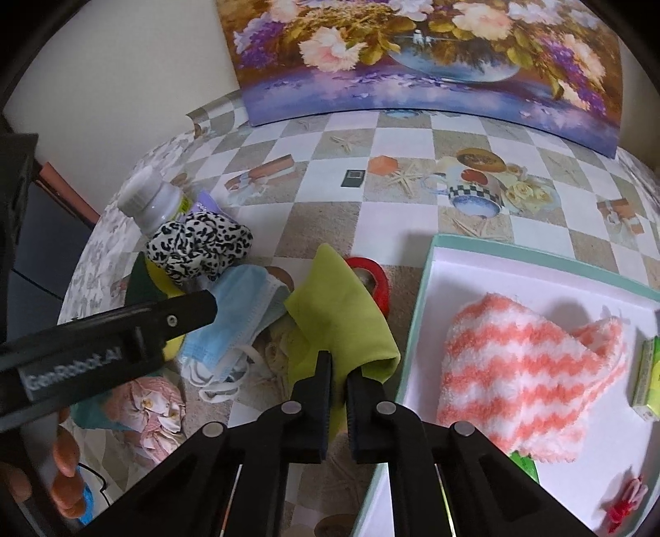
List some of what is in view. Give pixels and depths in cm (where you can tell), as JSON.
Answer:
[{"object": "white box", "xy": [417, 314], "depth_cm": 13.1}, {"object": "red ring", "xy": [375, 277]}, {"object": "small yellow-green carton", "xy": [648, 376]}, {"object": "flower painting", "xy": [413, 62]}, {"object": "lime green cloth", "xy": [338, 306], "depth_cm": 14.0}]

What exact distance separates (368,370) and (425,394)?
5.2cm

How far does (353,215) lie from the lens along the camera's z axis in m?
0.206

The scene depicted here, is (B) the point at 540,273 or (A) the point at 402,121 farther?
(A) the point at 402,121

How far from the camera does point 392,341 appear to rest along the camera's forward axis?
0.119m

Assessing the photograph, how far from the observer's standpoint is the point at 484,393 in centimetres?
9.7

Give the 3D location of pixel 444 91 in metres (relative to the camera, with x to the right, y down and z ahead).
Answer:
(0.138, -0.248, 0.221)

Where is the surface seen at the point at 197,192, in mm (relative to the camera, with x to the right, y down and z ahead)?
(-187, -135, 292)

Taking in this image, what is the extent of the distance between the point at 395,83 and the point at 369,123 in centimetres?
7.2

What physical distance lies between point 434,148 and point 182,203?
0.845 ft

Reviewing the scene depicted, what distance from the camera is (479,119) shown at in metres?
0.226

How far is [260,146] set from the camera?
0.297 metres

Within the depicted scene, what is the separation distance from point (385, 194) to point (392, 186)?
0.012 meters

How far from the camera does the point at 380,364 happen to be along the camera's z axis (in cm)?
11.4

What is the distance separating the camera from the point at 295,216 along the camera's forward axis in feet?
0.729

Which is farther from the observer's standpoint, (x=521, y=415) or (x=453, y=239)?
(x=453, y=239)

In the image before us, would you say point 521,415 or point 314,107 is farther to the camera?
point 314,107

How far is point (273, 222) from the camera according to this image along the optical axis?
0.226 m
